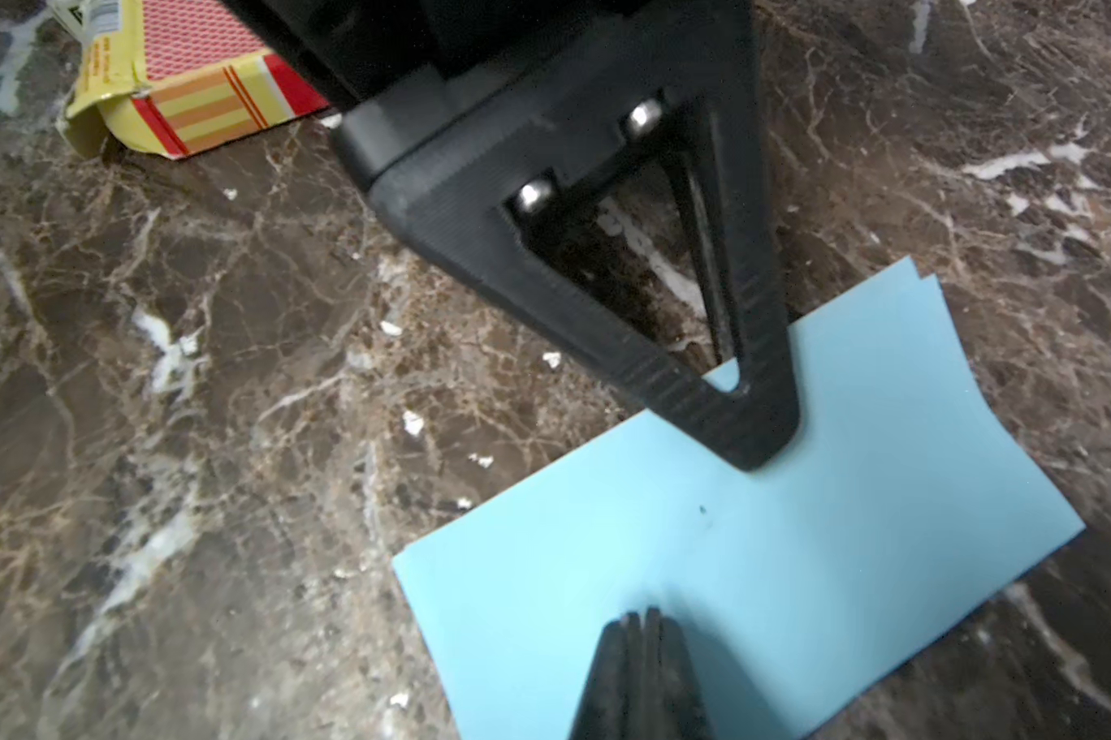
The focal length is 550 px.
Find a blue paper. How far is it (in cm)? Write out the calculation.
Position in the image: (817, 563)
Endpoints: (459, 730), (995, 419)
Apparent size = sqrt((995 - 459)**2 + (730 - 419)**2) = 620 px
Physical size ~ 12.1 cm
Depth = focal length * physical size / apparent size = 550 * 12.1 / 620 = 10.7 cm
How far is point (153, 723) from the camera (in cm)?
9.7
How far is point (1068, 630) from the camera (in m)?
0.102
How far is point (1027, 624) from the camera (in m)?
0.103
